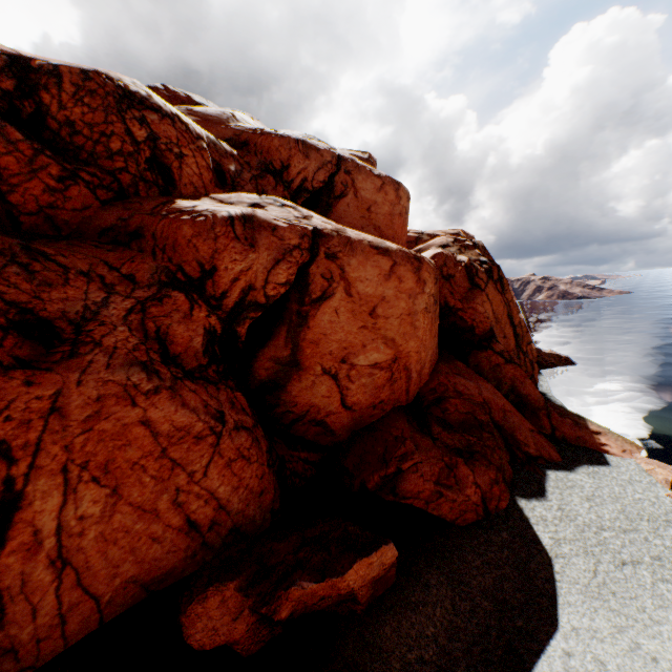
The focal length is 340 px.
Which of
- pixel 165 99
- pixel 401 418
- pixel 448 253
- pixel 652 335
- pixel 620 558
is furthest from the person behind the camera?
pixel 652 335

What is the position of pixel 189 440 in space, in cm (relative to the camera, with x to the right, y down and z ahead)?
(-494, 352, 1134)

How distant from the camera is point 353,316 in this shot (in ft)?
57.0

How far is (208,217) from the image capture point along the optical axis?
13867mm

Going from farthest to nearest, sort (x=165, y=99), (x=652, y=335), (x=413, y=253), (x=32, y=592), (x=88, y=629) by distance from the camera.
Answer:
1. (x=652, y=335)
2. (x=165, y=99)
3. (x=413, y=253)
4. (x=88, y=629)
5. (x=32, y=592)

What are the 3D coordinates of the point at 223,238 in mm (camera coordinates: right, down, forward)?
(-4677, -4024, 13922)

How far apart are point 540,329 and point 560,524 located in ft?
211

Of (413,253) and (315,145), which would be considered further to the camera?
(315,145)

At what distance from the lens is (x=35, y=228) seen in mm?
13742

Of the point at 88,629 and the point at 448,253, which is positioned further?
the point at 448,253

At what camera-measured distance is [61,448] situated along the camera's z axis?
9266mm

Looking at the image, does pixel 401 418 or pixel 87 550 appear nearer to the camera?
pixel 87 550

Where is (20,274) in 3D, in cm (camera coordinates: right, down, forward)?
(-943, -184, 1005)

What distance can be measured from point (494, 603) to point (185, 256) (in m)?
16.4

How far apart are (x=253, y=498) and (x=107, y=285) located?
9.36 meters

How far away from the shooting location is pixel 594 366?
1570 inches

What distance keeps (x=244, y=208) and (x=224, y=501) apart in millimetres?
12393

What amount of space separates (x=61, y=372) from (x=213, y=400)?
4665mm

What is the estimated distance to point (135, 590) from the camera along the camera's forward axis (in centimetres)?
1005

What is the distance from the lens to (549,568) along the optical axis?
38.8 ft

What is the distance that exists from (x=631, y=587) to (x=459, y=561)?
565cm

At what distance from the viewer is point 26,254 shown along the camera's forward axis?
34.1 feet

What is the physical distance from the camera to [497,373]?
23.5 meters
